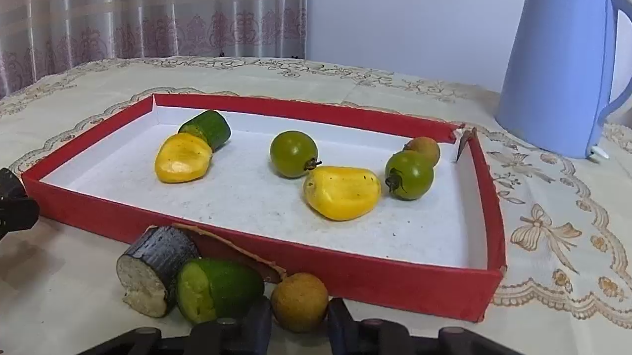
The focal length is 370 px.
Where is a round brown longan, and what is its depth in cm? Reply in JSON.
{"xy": [300, 302], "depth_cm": 13.6}
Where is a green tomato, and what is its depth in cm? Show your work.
Location: (293, 154)
Edge pixels: (293, 130), (293, 179)
Apparent size = 179 − 130 = 49 px
Real size ≈ 3.6 cm
Distance = focal length × real size / apparent size = 370 × 3.6 / 49 = 27.2 cm
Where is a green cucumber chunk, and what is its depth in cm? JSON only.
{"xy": [207, 128], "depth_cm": 28.9}
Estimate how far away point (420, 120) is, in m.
0.304
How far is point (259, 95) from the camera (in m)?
0.464
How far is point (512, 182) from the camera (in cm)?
28.8
